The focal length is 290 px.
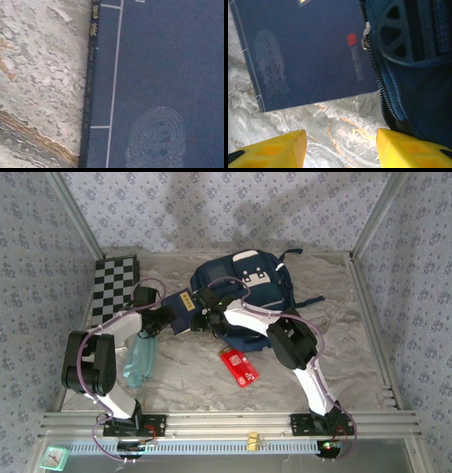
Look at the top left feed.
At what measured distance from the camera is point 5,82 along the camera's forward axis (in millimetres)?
108

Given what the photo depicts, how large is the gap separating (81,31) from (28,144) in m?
0.052

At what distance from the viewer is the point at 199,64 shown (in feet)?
0.460

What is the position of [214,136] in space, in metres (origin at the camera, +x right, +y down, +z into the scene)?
(0.052, 0.027, 0.150)

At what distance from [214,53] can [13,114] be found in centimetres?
9.7

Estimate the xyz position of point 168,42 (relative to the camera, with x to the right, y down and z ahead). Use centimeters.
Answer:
(2.5, -1.8, 13.1)

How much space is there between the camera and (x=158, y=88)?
0.132 m

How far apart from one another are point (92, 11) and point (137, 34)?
2.1 centimetres

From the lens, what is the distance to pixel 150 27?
0.126 meters

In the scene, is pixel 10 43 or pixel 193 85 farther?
pixel 193 85

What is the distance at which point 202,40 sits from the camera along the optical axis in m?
0.139

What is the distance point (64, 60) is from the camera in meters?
0.118

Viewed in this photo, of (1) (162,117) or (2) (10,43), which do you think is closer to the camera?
(2) (10,43)

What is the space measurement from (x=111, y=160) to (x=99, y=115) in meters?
0.021

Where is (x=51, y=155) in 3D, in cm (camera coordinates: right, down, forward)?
(-2.6, 3.1, 12.0)

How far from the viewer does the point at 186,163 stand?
0.144m

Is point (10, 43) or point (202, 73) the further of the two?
point (202, 73)

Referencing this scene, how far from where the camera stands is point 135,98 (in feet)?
0.417

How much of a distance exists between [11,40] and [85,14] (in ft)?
0.107

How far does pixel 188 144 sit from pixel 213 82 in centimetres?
3.3

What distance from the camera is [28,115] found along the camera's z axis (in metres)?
0.114
